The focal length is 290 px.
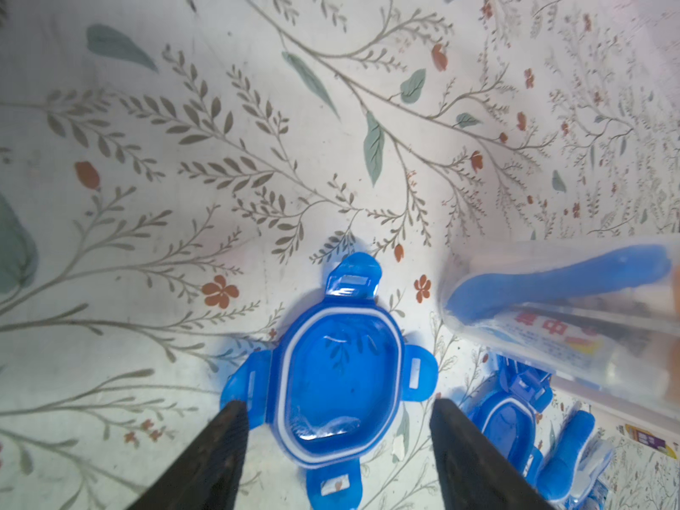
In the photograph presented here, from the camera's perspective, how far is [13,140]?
9.8 centimetres

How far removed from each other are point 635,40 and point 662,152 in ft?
0.529

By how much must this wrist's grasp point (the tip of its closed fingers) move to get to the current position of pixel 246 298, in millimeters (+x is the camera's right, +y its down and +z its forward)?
(-46, -31, 38)

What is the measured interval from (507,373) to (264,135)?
23.8 cm

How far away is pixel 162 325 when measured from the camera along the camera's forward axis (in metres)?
0.119

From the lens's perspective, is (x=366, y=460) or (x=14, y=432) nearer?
(x=14, y=432)

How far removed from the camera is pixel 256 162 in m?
0.135

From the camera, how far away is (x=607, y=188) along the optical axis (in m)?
0.314

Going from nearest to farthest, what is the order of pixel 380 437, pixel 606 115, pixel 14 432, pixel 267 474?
1. pixel 14 432
2. pixel 267 474
3. pixel 380 437
4. pixel 606 115

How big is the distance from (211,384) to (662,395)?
179 mm

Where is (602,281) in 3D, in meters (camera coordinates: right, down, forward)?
(0.115, 0.011, 0.122)

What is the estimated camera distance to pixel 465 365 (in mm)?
210

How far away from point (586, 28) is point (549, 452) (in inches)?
15.81

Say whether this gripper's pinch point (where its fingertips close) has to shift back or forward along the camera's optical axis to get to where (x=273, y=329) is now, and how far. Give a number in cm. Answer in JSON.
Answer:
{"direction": "forward", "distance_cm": 4.4}

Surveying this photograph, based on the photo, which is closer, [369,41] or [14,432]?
[14,432]

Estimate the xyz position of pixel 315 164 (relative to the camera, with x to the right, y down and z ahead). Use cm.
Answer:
(-1.3, -4.4, 14.8)

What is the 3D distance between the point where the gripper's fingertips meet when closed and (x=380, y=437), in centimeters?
8.2

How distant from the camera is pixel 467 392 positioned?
0.211m

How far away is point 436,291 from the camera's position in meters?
0.193

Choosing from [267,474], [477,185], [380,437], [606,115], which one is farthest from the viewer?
[606,115]

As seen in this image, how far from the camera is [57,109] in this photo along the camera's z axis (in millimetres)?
103

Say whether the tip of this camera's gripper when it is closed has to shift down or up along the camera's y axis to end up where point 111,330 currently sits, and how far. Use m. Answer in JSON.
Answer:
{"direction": "up", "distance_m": 0.023}

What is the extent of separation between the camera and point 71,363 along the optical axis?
0.106m

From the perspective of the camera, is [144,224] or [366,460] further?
[366,460]

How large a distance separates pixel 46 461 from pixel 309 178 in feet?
0.472

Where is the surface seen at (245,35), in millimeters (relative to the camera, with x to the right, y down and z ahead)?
(-43, -94, 131)

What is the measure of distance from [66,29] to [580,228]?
39.1cm
